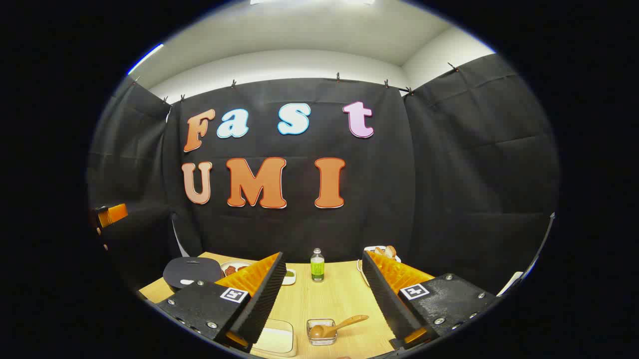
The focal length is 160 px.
Question: What is the distance between the camera and point (393, 232)? I need it in centimeters.
Answer: 92.6 cm

Question: Could you estimate how far point (216, 201) is from the camera? I need it in centimeters.
Answer: 87.0 cm

Question: depth from camera for point (273, 164)
I need it in centimeters.
Answer: 88.1 cm

Question: Along the viewing direction, how far away is point (390, 201)? I need it in centimeters.
Answer: 92.7 cm

